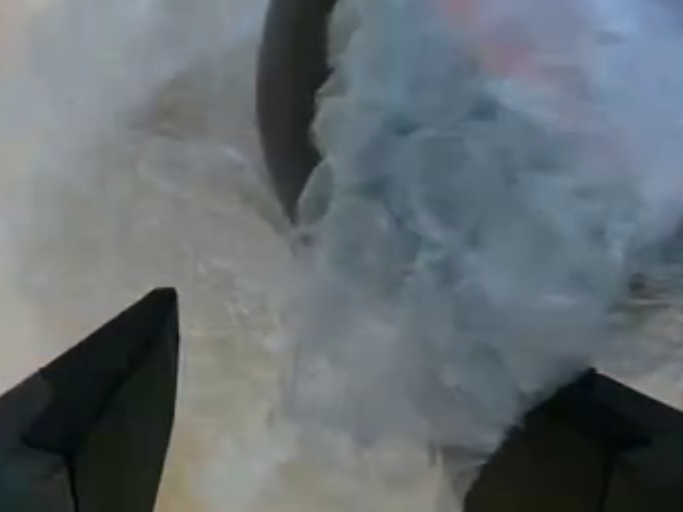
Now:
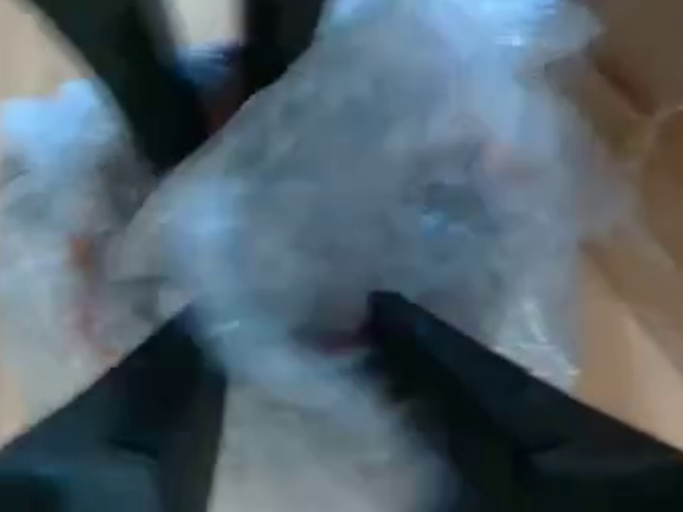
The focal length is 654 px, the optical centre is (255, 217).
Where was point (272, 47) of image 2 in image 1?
moved
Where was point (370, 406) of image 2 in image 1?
moved
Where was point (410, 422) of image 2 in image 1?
on the gripper
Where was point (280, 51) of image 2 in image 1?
moved
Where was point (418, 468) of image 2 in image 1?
on the gripper
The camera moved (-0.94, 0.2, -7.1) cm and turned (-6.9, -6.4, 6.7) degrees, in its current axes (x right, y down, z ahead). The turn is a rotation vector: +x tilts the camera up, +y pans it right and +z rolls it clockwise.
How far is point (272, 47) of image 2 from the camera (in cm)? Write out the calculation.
Match in image 1: it moved, so can't triangulate
Depth ≈ 10.4 cm
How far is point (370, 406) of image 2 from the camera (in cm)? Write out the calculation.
Match in image 1: it moved, so can't triangulate
Depth ≈ 9.7 cm
